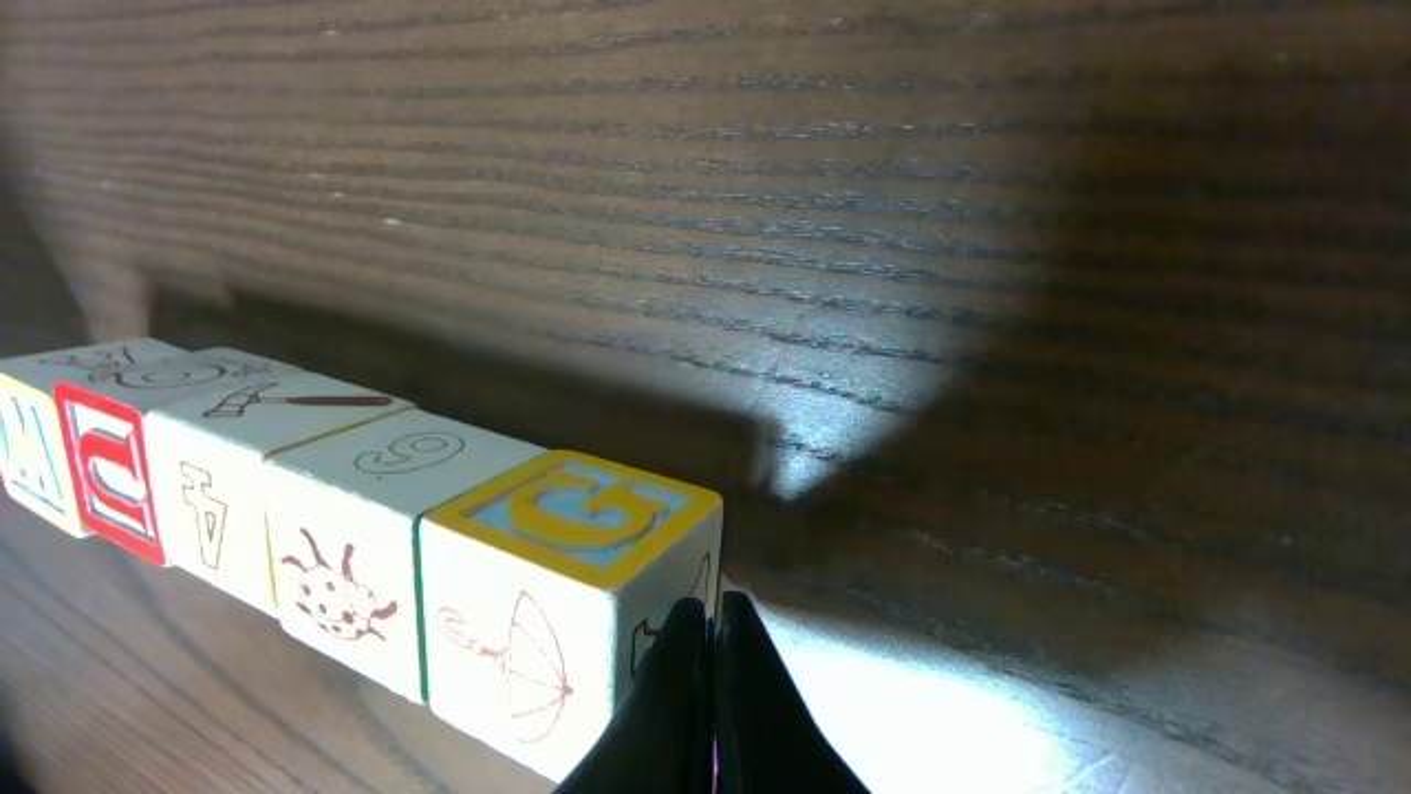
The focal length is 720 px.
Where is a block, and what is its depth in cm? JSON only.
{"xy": [565, 552], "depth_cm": 8.2}
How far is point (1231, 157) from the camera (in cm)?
6.7
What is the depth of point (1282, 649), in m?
0.075
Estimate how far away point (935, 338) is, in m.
0.084
